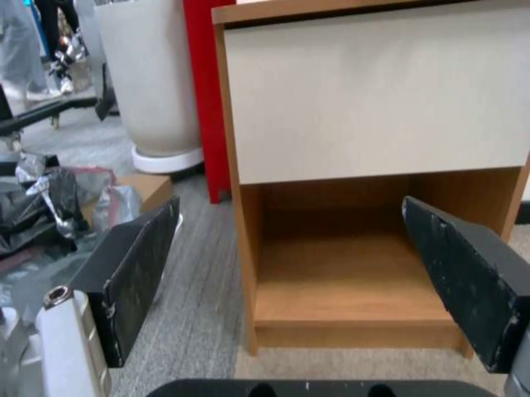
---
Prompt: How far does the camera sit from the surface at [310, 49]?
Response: 30.7 cm

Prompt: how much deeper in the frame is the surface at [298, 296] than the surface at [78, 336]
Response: 46.3 cm

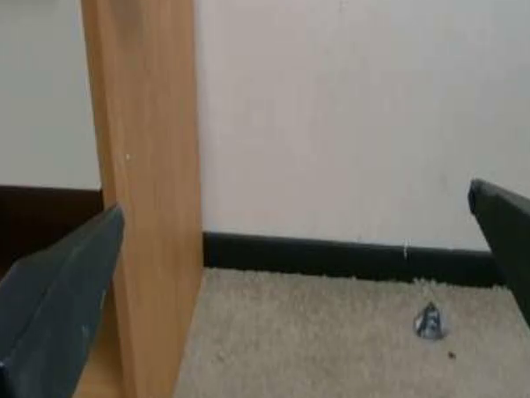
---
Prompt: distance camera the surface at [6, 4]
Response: 33.0 cm

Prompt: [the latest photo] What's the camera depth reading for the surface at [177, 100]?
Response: 57.7 cm

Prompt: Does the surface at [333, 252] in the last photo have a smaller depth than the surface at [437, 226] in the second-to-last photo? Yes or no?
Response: No

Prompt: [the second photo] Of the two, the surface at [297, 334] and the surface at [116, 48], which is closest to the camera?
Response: The surface at [116, 48]

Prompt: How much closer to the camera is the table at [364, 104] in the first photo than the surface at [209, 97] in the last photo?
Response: 38.9 cm

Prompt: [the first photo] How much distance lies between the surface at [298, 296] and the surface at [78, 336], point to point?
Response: 48.9 cm

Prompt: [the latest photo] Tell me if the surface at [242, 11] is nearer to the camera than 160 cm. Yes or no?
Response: Yes

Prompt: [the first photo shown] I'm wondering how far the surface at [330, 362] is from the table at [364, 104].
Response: 35.2 cm

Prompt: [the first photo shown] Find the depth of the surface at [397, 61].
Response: 30.6 cm

